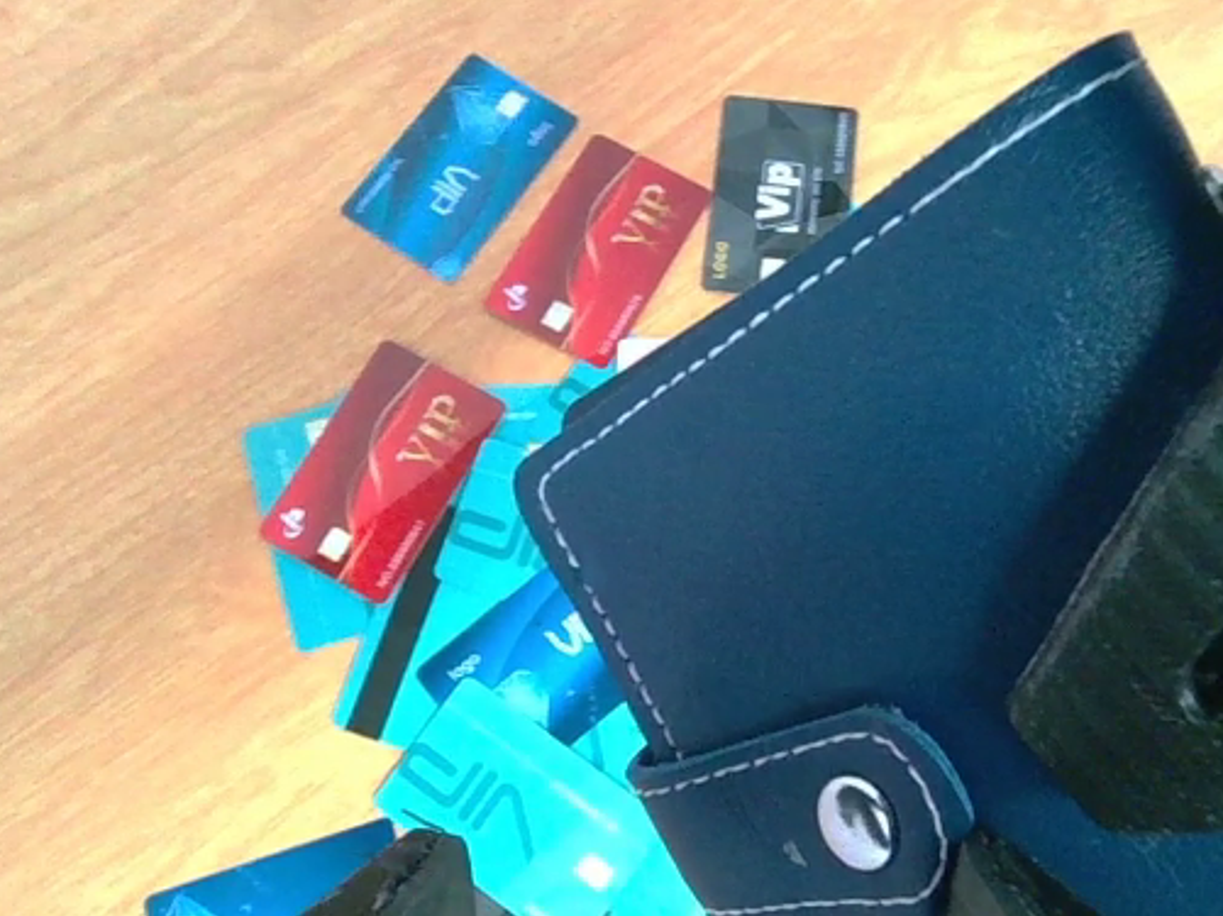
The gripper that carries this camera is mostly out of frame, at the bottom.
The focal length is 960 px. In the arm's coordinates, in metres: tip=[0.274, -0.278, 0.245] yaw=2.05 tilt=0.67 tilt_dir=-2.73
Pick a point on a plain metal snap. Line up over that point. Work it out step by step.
Plain metal snap: at (855, 812)
Spot straight below the gripper: (698, 872)
Error right in the image ~ 0.015 m
Error up in the image ~ 0.007 m
Image right, in the arm's axes = (cos(yaw), sin(yaw)) = (cos(2.05), sin(2.05)) = (-0.461, 0.887)
Image up, in the arm's axes = (-sin(yaw), cos(yaw)) = (-0.887, -0.461)
Move = error right * image right + error up * image up = 0.015 * (-0.461, 0.887) + 0.007 * (-0.887, -0.461) = (-0.013, 0.010) m
Target = tip + move = (0.274, -0.278) + (-0.013, 0.010) = (0.261, -0.268) m
Distance to move = sqrt((-0.013)**2 + 0.010**2) = 0.016 m
Lined up before moving (within 0.02 m)? 0.016 < 0.02, so yes
